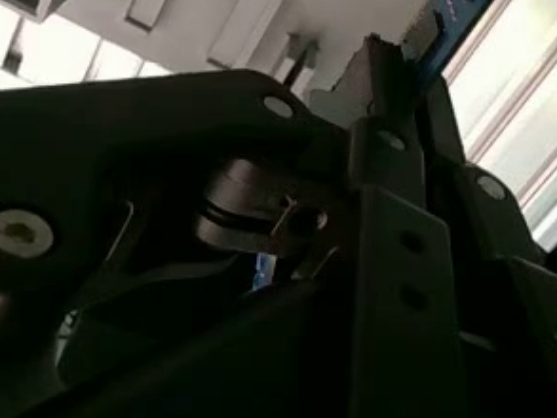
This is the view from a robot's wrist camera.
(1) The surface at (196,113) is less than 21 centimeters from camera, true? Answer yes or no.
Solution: Yes
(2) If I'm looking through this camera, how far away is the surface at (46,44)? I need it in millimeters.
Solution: Approx. 390 millimeters
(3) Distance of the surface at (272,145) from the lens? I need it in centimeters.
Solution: Approx. 11 centimeters
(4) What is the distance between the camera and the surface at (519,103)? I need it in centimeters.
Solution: Approx. 38 centimeters
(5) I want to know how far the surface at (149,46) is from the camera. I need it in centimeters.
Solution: Approx. 38 centimeters
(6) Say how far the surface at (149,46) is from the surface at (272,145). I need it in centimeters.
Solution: Approx. 28 centimeters
